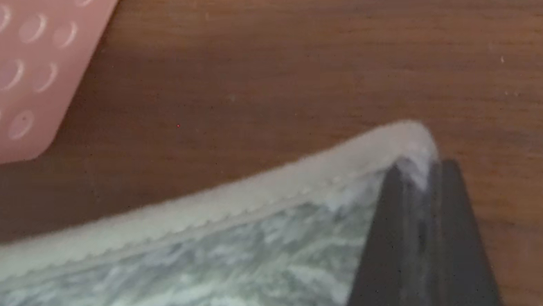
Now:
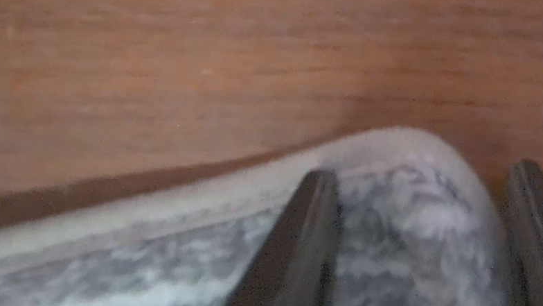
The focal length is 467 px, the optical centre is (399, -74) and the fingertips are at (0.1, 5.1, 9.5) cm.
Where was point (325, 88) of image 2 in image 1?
[372, 38]
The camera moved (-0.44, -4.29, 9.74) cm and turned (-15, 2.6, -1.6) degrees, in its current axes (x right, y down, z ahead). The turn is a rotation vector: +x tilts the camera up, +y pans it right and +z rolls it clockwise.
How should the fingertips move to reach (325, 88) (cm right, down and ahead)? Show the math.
In image 1: (372, 38)
Lens distortion: small
Corrected for the turn = (372, 38) rotated by (15, -2.6, 1.6) degrees = (350, -87)
Disparity in y = -87 - 88 = -175 px
Pixels from centre = -87 - (-74) = -13 px
Depth = (focal length * move down - pixels from centre * move ahead) / disparity = (467 * (-4.29) - (-13) * 9.74) / (-175) = (-2003.43 - (-126.62)) / (-175) = -1876.81 / (-175) = 10.7 cm
Right of the camera ≈ -1.7 cm
Down from the camera ≈ 3.5 cm
Offset = (right, down, depth) - fingertips = (-1.7, 3.5, 10.7) - (0.1, 5.1, 9.5) = (-1.8, -1.6, 1.2) cm
Would closing now pinch that exact spot? no
